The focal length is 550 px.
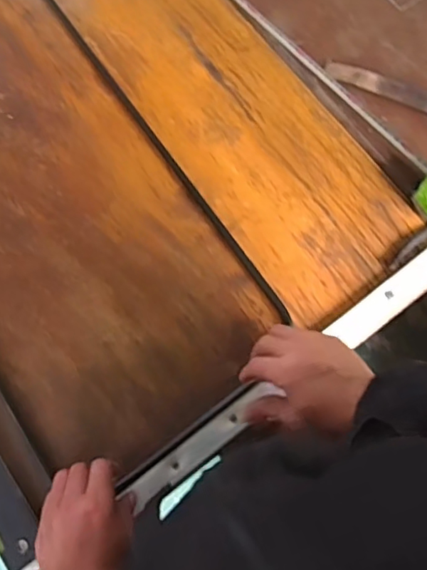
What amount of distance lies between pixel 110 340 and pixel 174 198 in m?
0.20

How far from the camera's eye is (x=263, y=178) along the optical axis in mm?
723

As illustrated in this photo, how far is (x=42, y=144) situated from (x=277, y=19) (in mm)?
387

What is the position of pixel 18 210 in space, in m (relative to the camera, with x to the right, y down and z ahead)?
(-0.252, -0.096, 0.682)

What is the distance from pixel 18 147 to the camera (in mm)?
699

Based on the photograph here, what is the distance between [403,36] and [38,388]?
69.5 cm

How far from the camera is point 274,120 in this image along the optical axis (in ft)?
2.42

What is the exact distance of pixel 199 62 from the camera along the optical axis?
0.74m

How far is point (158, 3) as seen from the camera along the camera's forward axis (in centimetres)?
75.5

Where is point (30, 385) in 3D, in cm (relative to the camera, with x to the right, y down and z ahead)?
(-21.5, 11.6, 64.6)

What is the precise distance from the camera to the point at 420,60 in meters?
0.78

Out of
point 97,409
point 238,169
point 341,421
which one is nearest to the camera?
point 341,421

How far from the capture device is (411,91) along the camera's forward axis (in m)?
0.76

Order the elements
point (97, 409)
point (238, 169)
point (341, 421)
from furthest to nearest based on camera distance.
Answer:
point (238, 169), point (97, 409), point (341, 421)

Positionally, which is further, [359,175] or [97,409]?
[359,175]

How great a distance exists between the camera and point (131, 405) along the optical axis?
25.94 inches

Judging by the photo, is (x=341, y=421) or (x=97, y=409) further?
(x=97, y=409)

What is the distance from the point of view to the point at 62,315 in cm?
66.7

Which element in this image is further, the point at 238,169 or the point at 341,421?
the point at 238,169

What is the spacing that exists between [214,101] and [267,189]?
0.15m

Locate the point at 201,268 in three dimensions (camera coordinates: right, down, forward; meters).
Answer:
(-0.016, -0.023, 0.695)

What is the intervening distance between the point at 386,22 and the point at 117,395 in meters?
0.64

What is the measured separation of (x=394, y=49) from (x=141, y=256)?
47.2 centimetres
